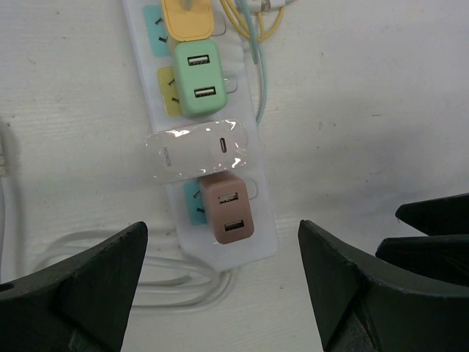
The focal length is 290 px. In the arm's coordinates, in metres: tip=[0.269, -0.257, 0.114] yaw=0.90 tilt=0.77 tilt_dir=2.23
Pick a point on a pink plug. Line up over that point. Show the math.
Pink plug: at (227, 209)
Spot straight below the gripper: (214, 213)
Error right in the picture ≈ 0.009 m
Error up in the picture ≈ 0.002 m
Picture right, in the arm's axes = (cos(yaw), sin(yaw)) = (cos(0.90), sin(0.90)) = (0.622, 0.783)
Picture up, in the arm's axes = (-sin(yaw), cos(yaw)) = (-0.783, 0.622)
Move = error right × picture right + error up × picture up = 0.009 × (0.622, 0.783) + 0.002 × (-0.783, 0.622) = (0.004, 0.008) m
Target = tip + move = (0.269, -0.257) + (0.004, 0.008) = (0.273, -0.249) m
Length of the move = √(0.004² + 0.008²) = 0.009 m
Lined up before moving (within 0.02 m)? 0.009 < 0.02, so yes
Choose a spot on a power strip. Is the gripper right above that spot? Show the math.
Power strip: at (265, 238)
Spot straight below the gripper: (214, 213)
Error right in the picture ≈ 0.053 m
Error up in the picture ≈ -0.036 m
Picture right, in the arm's axes = (cos(yaw), sin(yaw)) = (cos(0.90), sin(0.90)) = (0.622, 0.783)
Picture up, in the arm's axes = (-sin(yaw), cos(yaw)) = (-0.783, 0.622)
Move = error right × picture right + error up × picture up = 0.053 × (0.622, 0.783) + (-0.036) × (-0.783, 0.622) = (0.061, 0.019) m
Target = tip + move = (0.269, -0.257) + (0.061, 0.019) = (0.330, -0.238) m
Length of the move = √(0.061² + 0.019²) = 0.064 m
Lined up (within 0.02 m)? 0.064 ≥ 0.02, so no
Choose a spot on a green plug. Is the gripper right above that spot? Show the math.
Green plug: at (198, 77)
Spot straight below the gripper: (214, 213)
Error right in the picture ≈ -0.007 m
Error up in the picture ≈ 0.085 m
Picture right, in the arm's axes = (cos(yaw), sin(yaw)) = (cos(0.90), sin(0.90)) = (0.622, 0.783)
Picture up, in the arm's axes = (-sin(yaw), cos(yaw)) = (-0.783, 0.622)
Move = error right × picture right + error up × picture up = -0.007 × (0.622, 0.783) + 0.085 × (-0.783, 0.622) = (-0.071, 0.047) m
Target = tip + move = (0.269, -0.257) + (-0.071, 0.047) = (0.198, -0.210) m
Length of the move = √((-0.071)² + 0.047²) = 0.085 m
Lined up (within 0.02 m)? 0.085 ≥ 0.02, so no
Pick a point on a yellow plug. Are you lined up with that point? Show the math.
Yellow plug: at (187, 18)
Spot straight below the gripper: (214, 213)
Error right in the picture ≈ -0.014 m
Error up in the picture ≈ 0.120 m
Picture right, in the arm's axes = (cos(yaw), sin(yaw)) = (cos(0.90), sin(0.90)) = (0.622, 0.783)
Picture up, in the arm's axes = (-sin(yaw), cos(yaw)) = (-0.783, 0.622)
Move = error right × picture right + error up × picture up = -0.014 × (0.622, 0.783) + 0.120 × (-0.783, 0.622) = (-0.103, 0.064) m
Target = tip + move = (0.269, -0.257) + (-0.103, 0.064) = (0.166, -0.193) m
Length of the move = √((-0.103)² + 0.064²) = 0.121 m
Lined up (within 0.02 m)? 0.121 ≥ 0.02, so no
